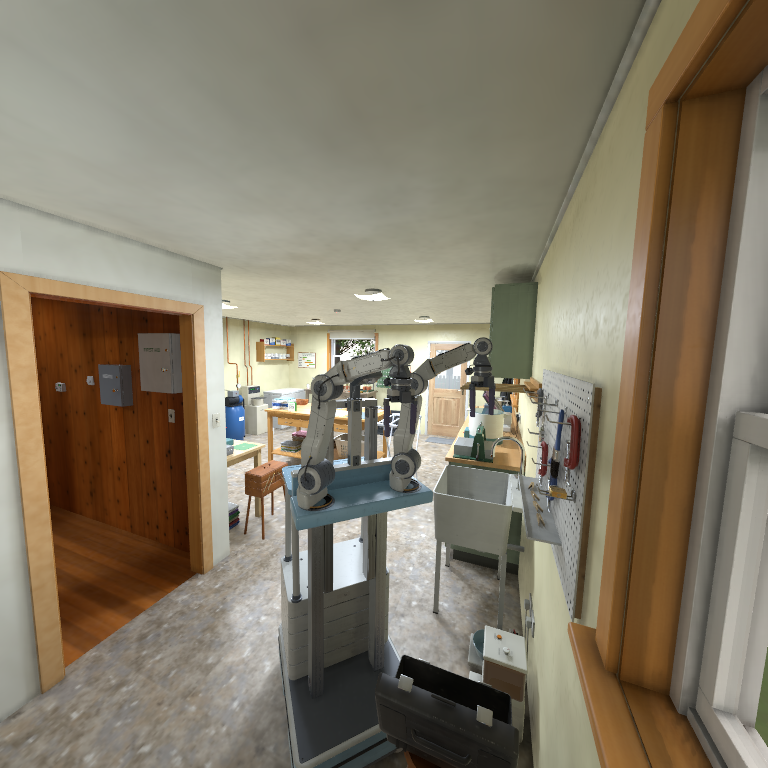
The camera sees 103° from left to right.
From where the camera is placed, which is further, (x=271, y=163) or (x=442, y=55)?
(x=271, y=163)

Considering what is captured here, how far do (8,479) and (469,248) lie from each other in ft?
8.649

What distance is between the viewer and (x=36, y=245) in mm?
1461

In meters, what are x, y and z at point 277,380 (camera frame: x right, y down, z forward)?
(-2.608, -0.086, 7.491)

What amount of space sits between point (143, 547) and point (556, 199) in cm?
389.5

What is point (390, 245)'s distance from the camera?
184.8 cm

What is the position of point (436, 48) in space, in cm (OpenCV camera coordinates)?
(11.2, -71.5, 65.2)

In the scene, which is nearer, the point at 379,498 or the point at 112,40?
the point at 112,40

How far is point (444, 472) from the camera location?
2401 mm

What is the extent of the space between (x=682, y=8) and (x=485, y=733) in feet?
5.062

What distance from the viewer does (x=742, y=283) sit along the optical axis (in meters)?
0.426

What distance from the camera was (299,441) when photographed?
4.889 metres

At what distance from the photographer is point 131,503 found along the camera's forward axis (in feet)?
9.489

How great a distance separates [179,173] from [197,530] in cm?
238.9

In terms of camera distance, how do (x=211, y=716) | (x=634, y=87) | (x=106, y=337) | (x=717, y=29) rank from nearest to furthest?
(x=717, y=29), (x=634, y=87), (x=211, y=716), (x=106, y=337)

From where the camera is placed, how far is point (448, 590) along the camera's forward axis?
2.297 meters

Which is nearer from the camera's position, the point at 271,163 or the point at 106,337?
the point at 271,163

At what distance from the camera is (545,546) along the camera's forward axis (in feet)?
4.410

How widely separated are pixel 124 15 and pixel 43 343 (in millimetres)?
4009

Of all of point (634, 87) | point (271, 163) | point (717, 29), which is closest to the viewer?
point (717, 29)

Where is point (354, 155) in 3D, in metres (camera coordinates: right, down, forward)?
(-0.098, -0.756, 1.012)

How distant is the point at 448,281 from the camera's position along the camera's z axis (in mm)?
2727

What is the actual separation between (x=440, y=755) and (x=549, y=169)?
187.9 centimetres
